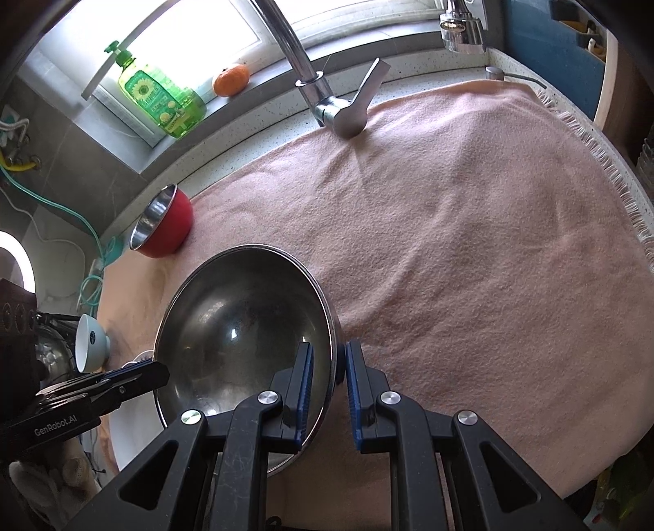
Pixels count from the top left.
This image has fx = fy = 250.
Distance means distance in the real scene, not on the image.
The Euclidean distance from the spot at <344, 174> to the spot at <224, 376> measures 0.212 meters.
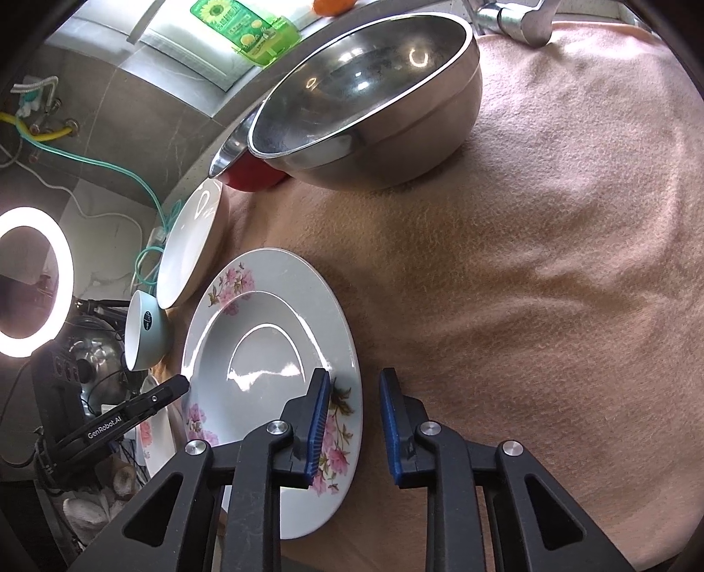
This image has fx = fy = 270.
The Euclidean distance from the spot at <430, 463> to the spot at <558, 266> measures 0.100 meters.
